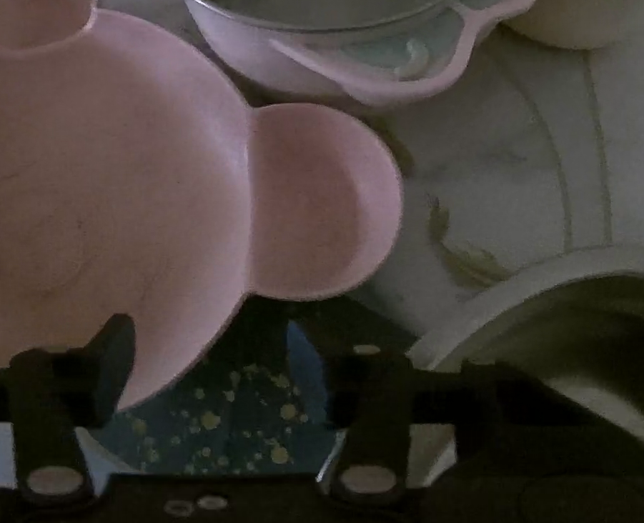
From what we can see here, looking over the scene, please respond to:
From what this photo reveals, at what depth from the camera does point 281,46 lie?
15.7cm

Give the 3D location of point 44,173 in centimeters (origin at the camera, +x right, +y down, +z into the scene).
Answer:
(-12.6, -3.9, 21.8)

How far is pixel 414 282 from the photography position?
0.20 m

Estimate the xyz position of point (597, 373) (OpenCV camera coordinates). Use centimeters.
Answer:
(10.5, 4.3, 17.9)

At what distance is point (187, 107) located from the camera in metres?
0.21

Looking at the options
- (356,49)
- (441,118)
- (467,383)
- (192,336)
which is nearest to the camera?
(467,383)

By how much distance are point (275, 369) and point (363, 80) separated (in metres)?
0.11

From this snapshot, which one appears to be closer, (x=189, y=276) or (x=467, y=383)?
(x=467, y=383)

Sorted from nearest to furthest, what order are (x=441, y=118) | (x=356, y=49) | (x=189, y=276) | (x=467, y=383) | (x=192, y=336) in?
(x=467, y=383) < (x=356, y=49) < (x=192, y=336) < (x=189, y=276) < (x=441, y=118)

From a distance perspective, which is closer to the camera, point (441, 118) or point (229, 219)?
point (229, 219)

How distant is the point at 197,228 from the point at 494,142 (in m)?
0.13

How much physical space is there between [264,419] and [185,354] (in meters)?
0.04

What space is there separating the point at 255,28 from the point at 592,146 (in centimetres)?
15.7

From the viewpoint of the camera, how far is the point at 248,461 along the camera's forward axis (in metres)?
0.19

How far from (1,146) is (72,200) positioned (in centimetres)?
5.0

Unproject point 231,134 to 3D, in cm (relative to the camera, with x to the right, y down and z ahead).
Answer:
(-3.4, -4.9, 19.8)

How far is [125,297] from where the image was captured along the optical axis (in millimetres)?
202

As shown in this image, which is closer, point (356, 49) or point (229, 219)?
point (356, 49)

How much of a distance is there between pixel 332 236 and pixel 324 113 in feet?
0.14

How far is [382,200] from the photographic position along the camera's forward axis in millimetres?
183

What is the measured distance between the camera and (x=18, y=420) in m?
0.07

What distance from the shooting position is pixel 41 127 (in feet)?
0.72

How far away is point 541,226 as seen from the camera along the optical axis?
0.674ft
